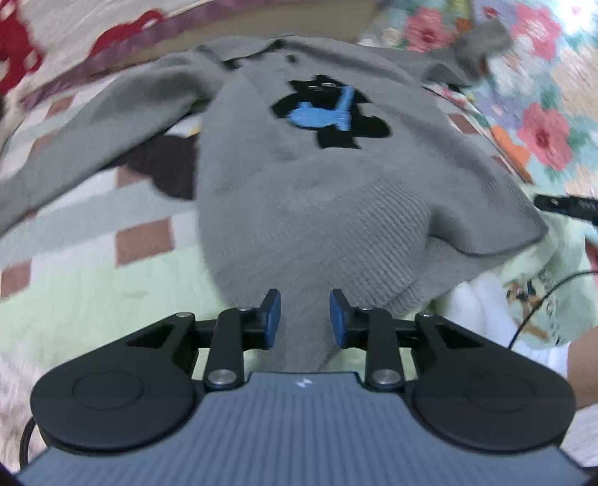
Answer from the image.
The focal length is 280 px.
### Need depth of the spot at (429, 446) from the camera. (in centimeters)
About 3.9cm

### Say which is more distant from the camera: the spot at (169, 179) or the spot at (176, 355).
The spot at (169, 179)

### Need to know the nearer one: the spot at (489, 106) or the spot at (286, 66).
The spot at (286, 66)

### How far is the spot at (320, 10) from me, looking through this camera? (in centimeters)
About 48.5cm

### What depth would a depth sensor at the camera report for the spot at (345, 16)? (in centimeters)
About 51.5cm

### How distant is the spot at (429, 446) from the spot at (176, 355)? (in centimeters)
About 6.8cm

